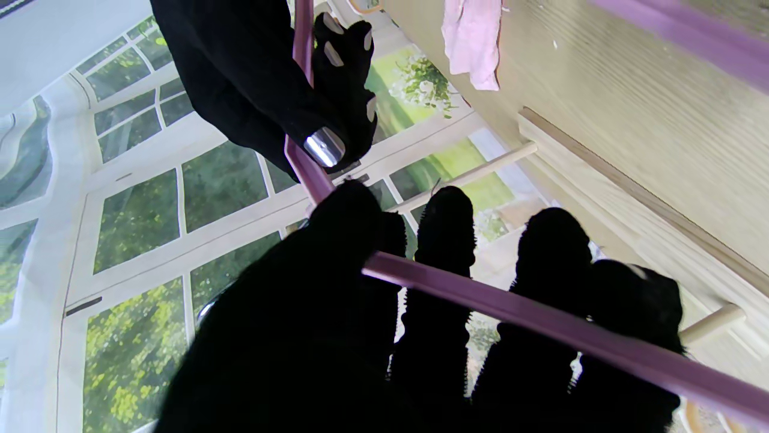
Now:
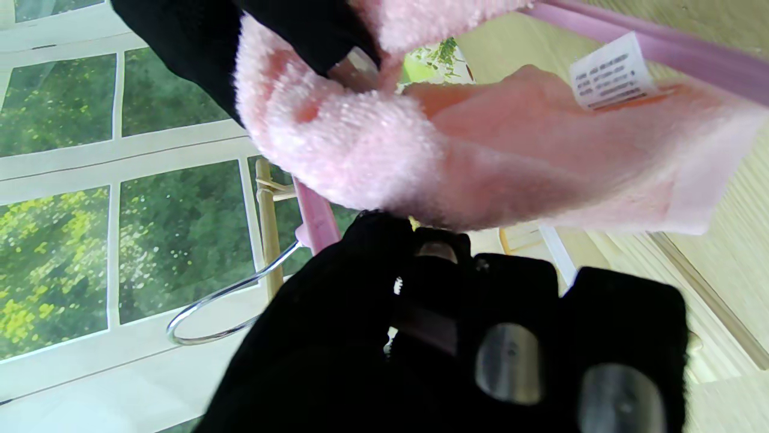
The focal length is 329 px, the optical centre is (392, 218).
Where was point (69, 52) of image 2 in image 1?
[142, 176]
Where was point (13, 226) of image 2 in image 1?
[115, 325]
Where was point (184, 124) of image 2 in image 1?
[232, 211]
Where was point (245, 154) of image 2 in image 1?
[283, 224]
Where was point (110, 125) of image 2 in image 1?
[177, 226]
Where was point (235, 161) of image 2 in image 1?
[276, 232]
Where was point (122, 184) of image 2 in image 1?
[191, 272]
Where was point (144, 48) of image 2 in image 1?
[196, 157]
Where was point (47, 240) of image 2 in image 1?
[141, 331]
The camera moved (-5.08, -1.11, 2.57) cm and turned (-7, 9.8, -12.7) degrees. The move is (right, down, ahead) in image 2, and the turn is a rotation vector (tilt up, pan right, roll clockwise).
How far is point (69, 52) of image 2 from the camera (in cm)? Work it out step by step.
In image 1: (142, 176)
Lens distortion: too large to triangulate
Depth ~ 59.0 cm
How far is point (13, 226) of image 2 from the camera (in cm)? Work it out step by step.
In image 1: (115, 325)
Lens distortion: too large to triangulate
Depth ~ 44.6 cm
